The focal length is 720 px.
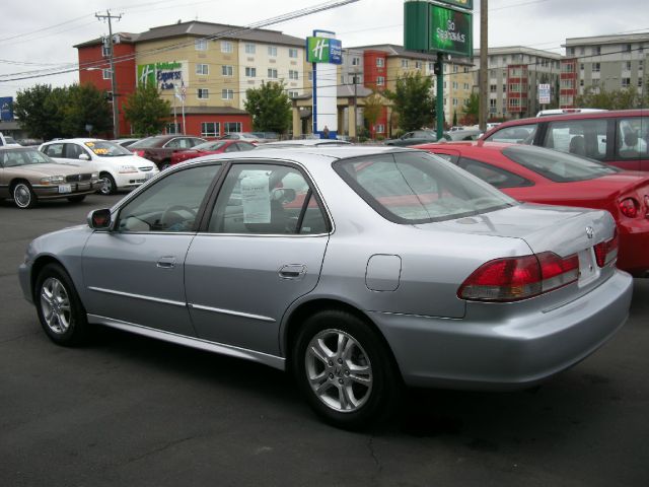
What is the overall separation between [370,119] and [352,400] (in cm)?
7377

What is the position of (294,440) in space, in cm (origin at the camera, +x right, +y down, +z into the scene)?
(-16, 106, 387)

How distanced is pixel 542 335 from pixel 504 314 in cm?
20

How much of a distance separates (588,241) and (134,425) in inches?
109

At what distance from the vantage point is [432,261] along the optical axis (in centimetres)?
354

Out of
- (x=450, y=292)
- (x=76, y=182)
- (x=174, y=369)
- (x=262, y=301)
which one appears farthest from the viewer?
(x=76, y=182)

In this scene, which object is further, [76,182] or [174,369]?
[76,182]

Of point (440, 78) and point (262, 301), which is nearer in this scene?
point (262, 301)

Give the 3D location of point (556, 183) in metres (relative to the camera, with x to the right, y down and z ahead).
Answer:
(2.07, -0.54, 6.43)

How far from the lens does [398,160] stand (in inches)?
180

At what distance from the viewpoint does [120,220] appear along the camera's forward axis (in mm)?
5238

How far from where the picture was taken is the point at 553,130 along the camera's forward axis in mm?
8727

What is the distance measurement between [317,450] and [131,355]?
230 cm

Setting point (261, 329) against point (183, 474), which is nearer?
point (183, 474)

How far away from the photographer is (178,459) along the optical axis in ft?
12.1

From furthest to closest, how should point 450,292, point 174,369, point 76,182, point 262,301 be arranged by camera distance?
point 76,182 > point 174,369 > point 262,301 > point 450,292

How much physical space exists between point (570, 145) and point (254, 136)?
47213 mm

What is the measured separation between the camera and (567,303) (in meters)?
3.69

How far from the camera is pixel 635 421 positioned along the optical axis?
398 cm

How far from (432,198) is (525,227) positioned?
0.67 meters

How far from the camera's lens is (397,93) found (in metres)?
66.8

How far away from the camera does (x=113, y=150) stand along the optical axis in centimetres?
2092

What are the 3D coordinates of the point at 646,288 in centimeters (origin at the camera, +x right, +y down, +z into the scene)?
(322, 45, 720)
